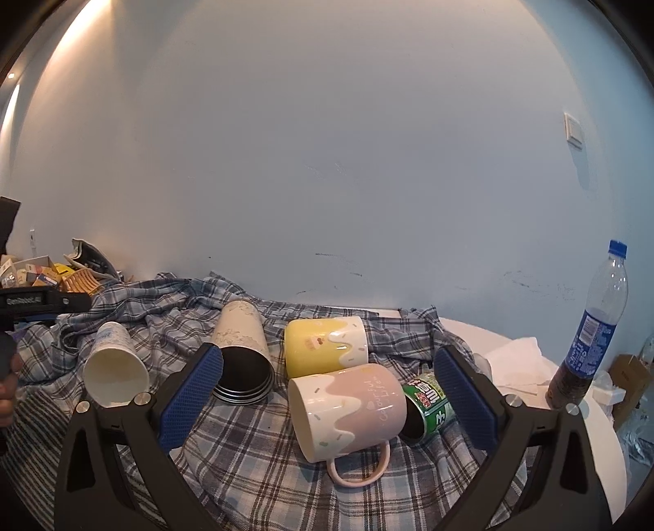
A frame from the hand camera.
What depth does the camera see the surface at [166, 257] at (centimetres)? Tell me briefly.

The surface at [166, 257] appears at a camera distance of 53.8 centimetres.

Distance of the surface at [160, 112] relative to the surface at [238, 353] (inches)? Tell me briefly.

From the surface at [238, 353] to the surface at [160, 112] it is 23.4 inches.

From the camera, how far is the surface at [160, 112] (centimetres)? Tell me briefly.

The surface at [160, 112] appears at a camera distance of 42.3 centimetres.

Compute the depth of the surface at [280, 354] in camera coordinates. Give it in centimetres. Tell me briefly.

The camera sees the surface at [280, 354] at a depth of 35.6 centimetres.

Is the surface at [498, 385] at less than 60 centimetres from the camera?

Yes

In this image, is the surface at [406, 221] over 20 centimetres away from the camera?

Yes

